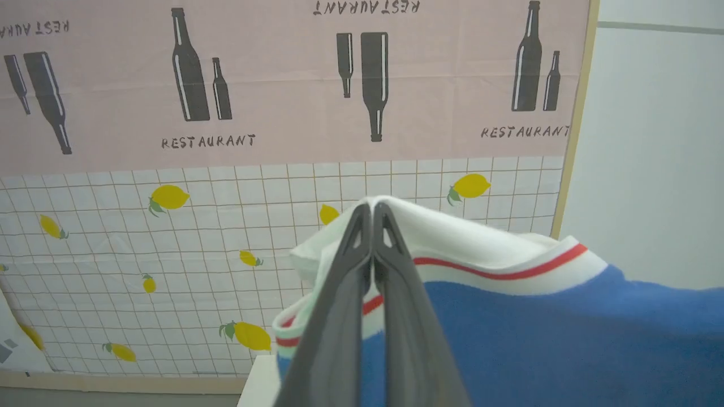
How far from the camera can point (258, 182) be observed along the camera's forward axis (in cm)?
52.9

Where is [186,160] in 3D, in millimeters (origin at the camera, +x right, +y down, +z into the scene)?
(-325, -62, 511)

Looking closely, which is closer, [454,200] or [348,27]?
[348,27]

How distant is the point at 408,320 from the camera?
0.06m

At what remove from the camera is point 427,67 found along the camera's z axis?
48.1 centimetres

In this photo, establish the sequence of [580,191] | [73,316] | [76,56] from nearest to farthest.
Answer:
[76,56], [73,316], [580,191]

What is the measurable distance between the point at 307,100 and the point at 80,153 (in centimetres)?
44.5

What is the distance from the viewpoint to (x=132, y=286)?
598 mm

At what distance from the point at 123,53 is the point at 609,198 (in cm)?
118.5

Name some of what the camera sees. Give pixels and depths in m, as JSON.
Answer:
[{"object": "screen", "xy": [226, 215], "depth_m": 0.548}]

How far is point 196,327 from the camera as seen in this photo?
2.091ft

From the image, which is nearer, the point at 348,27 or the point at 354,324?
the point at 354,324

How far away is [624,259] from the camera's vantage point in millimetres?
831

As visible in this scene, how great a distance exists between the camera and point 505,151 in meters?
0.53

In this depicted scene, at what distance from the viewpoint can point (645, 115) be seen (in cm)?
69.6

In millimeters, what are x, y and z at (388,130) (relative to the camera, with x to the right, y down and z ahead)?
(52, -116, 510)

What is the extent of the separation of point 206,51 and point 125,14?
141mm

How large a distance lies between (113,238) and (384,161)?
0.58 m
